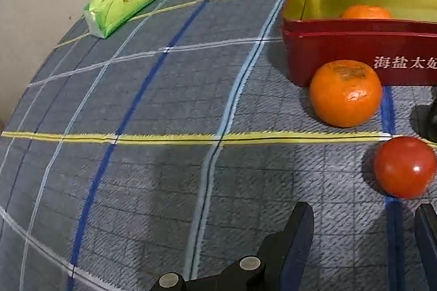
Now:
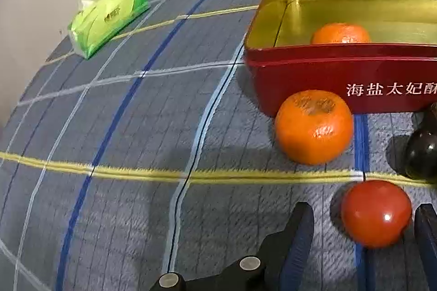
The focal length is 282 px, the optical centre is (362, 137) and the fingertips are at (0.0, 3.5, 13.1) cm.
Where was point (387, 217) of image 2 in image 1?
[417, 168]
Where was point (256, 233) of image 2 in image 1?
[291, 189]
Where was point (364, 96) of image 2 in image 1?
[390, 69]
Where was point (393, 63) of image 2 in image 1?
[416, 39]
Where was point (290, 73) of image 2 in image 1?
[323, 44]
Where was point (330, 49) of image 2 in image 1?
[360, 24]
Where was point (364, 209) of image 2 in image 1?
[395, 162]
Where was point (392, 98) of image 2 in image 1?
[414, 71]
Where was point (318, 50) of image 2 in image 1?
[349, 24]
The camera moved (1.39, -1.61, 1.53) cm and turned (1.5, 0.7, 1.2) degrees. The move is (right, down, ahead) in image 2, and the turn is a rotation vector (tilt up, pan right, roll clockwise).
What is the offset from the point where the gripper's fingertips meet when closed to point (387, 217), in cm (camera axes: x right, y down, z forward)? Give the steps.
Same point in image 1: (417, 168)
Lens distortion: small
Corrected for the turn = (417, 168) rotated by (-1.5, -0.7, -1.2) degrees = (414, 174)
Parallax in y = 174 − 217 = -43 px
Pixels from centre = 174 − 137 = 37 px
Depth = (focal length × move down − pixels from centre × move ahead) / parallax = (282 × (-1.61) − 37 × 1.53) / (-43) = (-454.02 − 56.61) / (-43) = -510.63 / (-43) = 11.9 cm
Right of the camera = (x − centre x) × depth / focal length = (387 − 362) × 11.9 / 282 = 1.1 cm
Down from the camera = (y − centre y) × depth / focal length = (217 − 137) × 11.9 / 282 = 3.4 cm
Offset = (right, down, depth) − fingertips = (1.1, 3.4, 11.9) − (0.0, 3.5, 13.1) = (1.1, -0.1, -1.2) cm
Between the fingers? yes
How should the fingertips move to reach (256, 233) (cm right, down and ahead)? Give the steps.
Same point in image 1: (291, 189)
Lens distortion: too large to triangulate
Depth by eye ≈ 12.7 cm
Right of the camera ≈ -5.2 cm
Down from the camera ≈ 4.8 cm
Offset = (right, down, depth) − fingertips = (-5.2, 4.8, 12.7) − (0.0, 3.5, 13.1) = (-5.2, 1.3, -0.4) cm
Between the fingers? no
